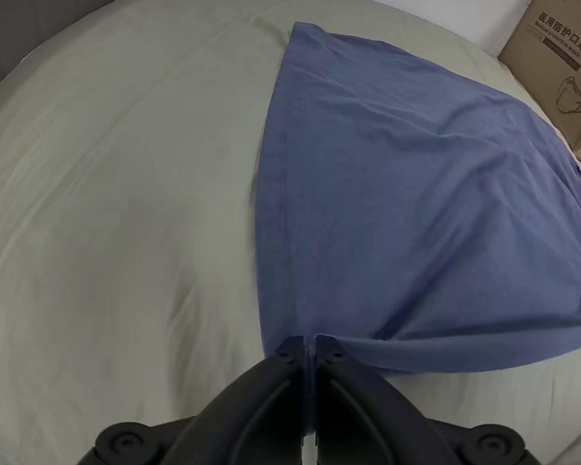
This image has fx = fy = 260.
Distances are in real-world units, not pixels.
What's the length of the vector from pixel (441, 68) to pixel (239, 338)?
Around 20.0 in.
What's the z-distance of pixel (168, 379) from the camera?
That's 4.8 in.
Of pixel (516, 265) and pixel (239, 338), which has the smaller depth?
Pixel (239, 338) is closer.
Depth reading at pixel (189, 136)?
Maybe 7.9 in.
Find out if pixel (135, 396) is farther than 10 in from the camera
no
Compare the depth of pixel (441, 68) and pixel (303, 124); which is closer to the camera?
Pixel (303, 124) is closest.
